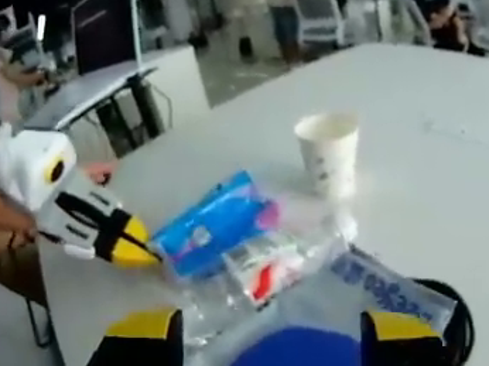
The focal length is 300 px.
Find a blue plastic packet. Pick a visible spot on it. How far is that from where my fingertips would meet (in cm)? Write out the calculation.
Where the fingertips would meet: at (292, 305), depth ≈ 12.8 cm
Blue plastic packet: at (231, 215), depth ≈ 29.1 cm
Ahead = object depth - fingertip depth = 29.1 - 12.8 = 16.3 cm
Right of the fingertips ≈ -4.7 cm
Down from the fingertips ≈ -2.3 cm
Distance = √(ahead² + right² + down²) = √(16.3² + (-4.7)² + (-2.3)²) = 17.1 cm
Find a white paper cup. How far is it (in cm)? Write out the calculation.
Pixel: (332, 130)
Opposite edges: (326, 113), (326, 198)
Size in the image = 198 - 113 = 85 px
Actual size ≈ 9.9 cm
Depth = focal length × actual size / size in the image = 300 × 9.9 / 85 = 34.9 cm
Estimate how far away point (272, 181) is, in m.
0.39
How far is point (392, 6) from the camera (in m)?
2.85
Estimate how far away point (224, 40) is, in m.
4.40
